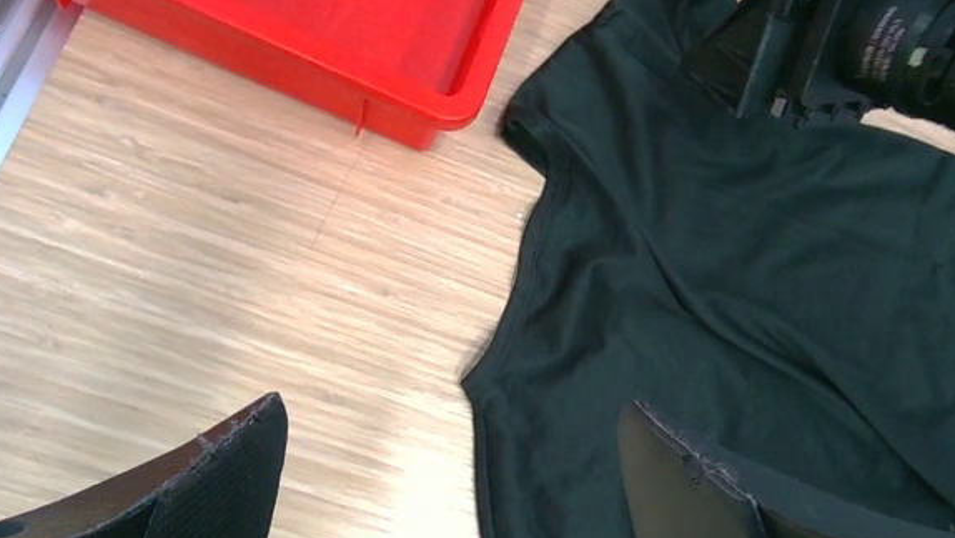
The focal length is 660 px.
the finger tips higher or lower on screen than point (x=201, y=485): Higher
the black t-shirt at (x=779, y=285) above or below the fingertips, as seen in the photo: Above
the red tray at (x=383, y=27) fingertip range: 34.1 centimeters
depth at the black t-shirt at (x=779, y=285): 44.3 centimeters
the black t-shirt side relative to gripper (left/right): Right
